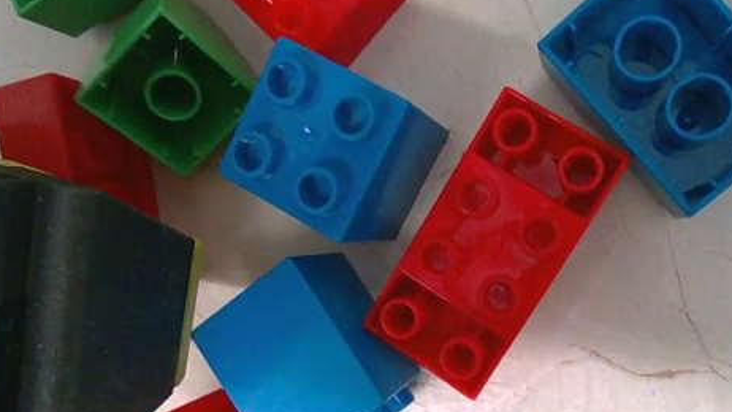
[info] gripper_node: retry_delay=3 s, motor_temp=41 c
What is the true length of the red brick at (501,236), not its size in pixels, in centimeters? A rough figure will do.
The estimated length of the red brick at (501,236) is 6cm.

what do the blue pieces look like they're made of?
shiny hard plastic

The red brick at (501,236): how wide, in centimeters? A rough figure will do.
The span of the red brick at (501,236) from edge to edge is 3cm.

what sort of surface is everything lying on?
a pale, cracked or scratched surface

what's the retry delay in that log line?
the retry delay is 3 s.

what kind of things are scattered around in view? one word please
bricks

